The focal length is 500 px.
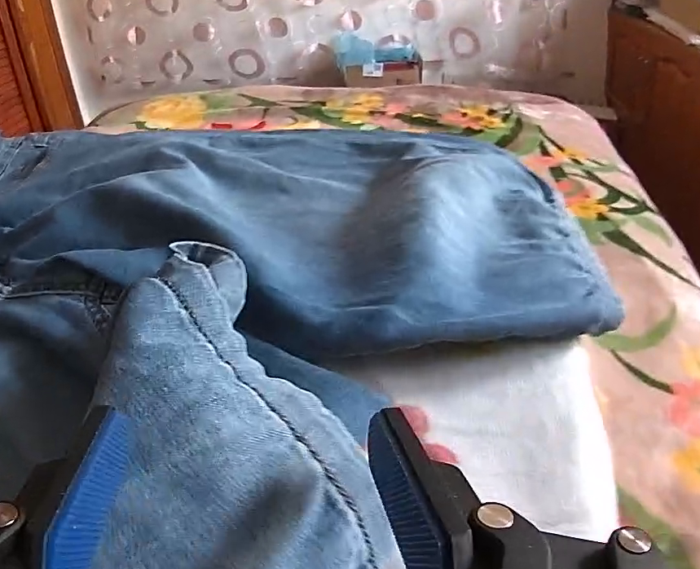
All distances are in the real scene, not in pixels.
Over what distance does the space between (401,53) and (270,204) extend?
168.9cm

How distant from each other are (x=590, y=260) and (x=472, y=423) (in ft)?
0.570

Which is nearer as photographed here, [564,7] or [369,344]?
[369,344]

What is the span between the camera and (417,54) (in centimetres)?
179.6

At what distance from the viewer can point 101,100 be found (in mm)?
2058

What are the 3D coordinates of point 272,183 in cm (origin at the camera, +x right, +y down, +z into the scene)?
(-5.4, -7.2, 35.4)

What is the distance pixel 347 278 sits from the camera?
10.90 inches

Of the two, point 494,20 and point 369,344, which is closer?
point 369,344

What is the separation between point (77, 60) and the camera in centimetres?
192.7

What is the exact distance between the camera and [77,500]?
0.073 metres

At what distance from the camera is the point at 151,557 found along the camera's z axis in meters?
0.106

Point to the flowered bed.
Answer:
(684,386)

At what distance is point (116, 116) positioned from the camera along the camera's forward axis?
4.286 feet

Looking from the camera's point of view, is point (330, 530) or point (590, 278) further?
point (590, 278)

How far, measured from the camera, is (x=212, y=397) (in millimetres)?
142

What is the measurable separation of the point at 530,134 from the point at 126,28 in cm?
173.0

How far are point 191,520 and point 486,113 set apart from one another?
1279 mm

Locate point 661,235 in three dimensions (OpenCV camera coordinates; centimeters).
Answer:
(56.8, -8.6, 77.9)
